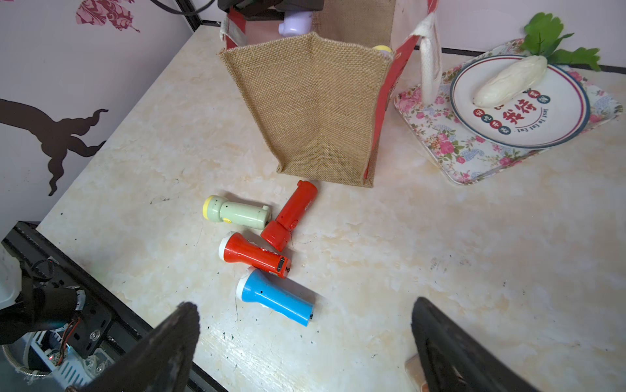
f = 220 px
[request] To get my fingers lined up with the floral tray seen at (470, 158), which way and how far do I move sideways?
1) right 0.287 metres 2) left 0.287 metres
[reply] 1)
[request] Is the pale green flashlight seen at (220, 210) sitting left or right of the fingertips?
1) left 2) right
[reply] 1)
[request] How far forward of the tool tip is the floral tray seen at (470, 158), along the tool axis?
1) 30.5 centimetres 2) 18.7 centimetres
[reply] 1)
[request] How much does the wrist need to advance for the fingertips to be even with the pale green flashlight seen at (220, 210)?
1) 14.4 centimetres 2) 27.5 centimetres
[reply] 2)
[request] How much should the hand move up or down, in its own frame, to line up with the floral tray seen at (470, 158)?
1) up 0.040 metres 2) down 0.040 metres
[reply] 2)
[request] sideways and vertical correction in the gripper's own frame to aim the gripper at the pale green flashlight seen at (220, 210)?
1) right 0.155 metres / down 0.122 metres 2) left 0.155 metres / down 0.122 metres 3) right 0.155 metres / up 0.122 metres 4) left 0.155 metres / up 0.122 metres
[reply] 2)
